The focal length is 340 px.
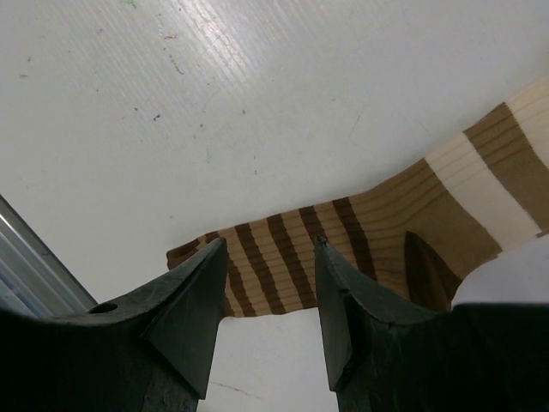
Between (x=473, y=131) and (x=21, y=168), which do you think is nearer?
(x=473, y=131)

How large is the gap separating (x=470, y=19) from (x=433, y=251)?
0.419ft

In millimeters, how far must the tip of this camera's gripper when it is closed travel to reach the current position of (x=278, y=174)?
83

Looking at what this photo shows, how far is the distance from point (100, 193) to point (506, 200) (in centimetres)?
28.1

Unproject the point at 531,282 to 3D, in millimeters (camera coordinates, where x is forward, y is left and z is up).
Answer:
(209, -157, -49)

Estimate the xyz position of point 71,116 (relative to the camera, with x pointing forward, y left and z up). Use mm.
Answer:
(245, 154, 65)

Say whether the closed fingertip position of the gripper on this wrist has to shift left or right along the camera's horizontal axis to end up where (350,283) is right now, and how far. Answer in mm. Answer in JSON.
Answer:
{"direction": "right", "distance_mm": 24}

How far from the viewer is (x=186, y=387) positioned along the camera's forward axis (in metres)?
0.089

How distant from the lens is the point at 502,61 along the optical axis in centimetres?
16.8

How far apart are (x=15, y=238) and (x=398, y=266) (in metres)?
0.338

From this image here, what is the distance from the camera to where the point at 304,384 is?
0.974 feet

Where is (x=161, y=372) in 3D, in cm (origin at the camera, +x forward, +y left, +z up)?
(7.2, 2.6, -3.6)

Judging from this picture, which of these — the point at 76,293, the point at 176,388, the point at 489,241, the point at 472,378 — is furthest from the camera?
the point at 76,293

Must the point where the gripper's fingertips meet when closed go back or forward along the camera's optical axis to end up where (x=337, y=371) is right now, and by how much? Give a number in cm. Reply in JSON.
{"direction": "back", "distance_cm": 6.2}

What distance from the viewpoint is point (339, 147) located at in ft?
0.676

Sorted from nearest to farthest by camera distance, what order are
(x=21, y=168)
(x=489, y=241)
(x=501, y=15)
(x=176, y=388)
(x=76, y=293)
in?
(x=176, y=388) < (x=501, y=15) < (x=489, y=241) < (x=21, y=168) < (x=76, y=293)

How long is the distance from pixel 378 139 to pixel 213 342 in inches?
5.63

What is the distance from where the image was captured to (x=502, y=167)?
0.589 ft

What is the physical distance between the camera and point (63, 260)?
0.309 m

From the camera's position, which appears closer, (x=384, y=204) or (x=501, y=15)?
(x=501, y=15)

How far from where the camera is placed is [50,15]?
0.718ft

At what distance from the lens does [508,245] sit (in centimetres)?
19.9

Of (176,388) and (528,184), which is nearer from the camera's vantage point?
(176,388)

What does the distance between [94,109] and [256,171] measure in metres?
0.125

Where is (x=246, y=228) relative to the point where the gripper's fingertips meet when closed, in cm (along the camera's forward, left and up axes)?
(8.9, 1.9, 0.1)

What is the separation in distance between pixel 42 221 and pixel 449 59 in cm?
33.5

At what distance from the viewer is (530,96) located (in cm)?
16.4
